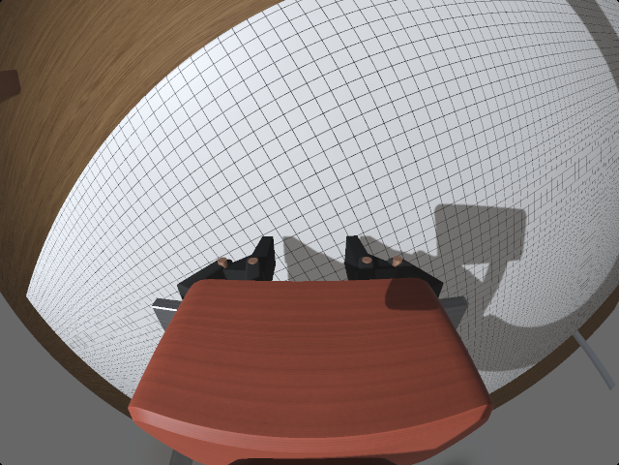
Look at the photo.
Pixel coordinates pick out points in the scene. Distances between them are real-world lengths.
- So how far is the spot at x=247, y=45 from the spot at x=127, y=290? Tell me briefly.
- 22.1 cm
- If you measured from the camera, would the spot at x=437, y=49 or the spot at x=127, y=290 be closer? Tell me briefly.
- The spot at x=437, y=49, I think.
- Range to the spot at x=251, y=185? Tell me briefly.
- Maybe 13.5 cm.
- Is the spot at x=283, y=145 less than 8.7 cm away from where the picture was taken? True or false?
- false
- Estimate how far from the lens the spot at x=217, y=75 is. Answer in a sentence.
- It's roughly 10.5 cm from the lens.
